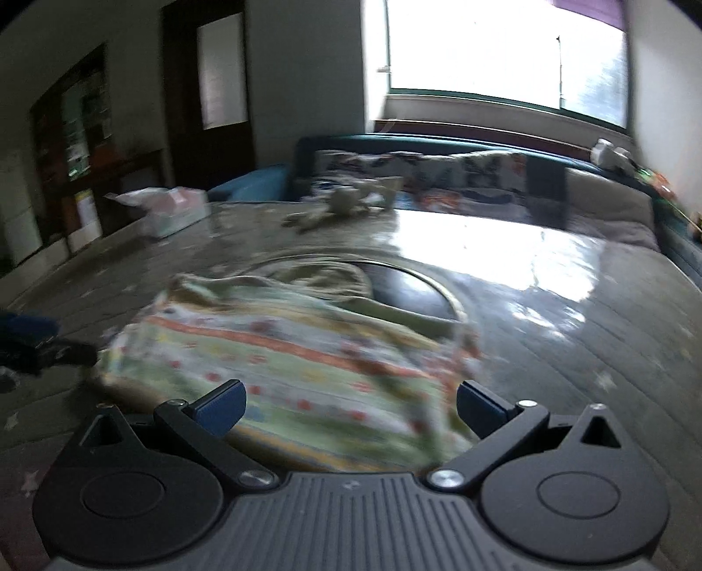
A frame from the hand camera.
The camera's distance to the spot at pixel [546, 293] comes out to 13 in.
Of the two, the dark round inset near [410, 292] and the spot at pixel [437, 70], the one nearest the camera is the dark round inset near [410, 292].
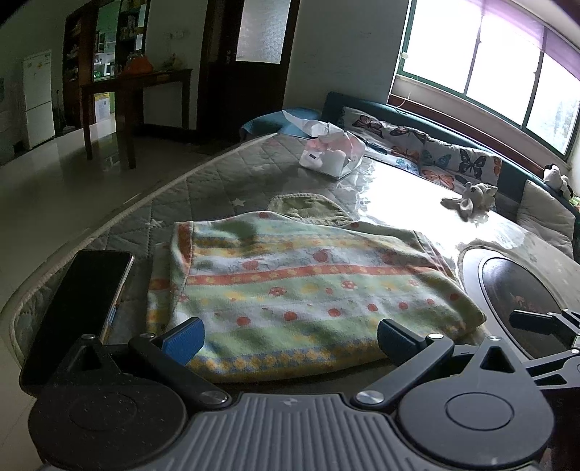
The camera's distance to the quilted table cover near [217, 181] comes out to 15 in.
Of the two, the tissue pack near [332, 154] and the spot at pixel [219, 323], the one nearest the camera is the spot at pixel [219, 323].
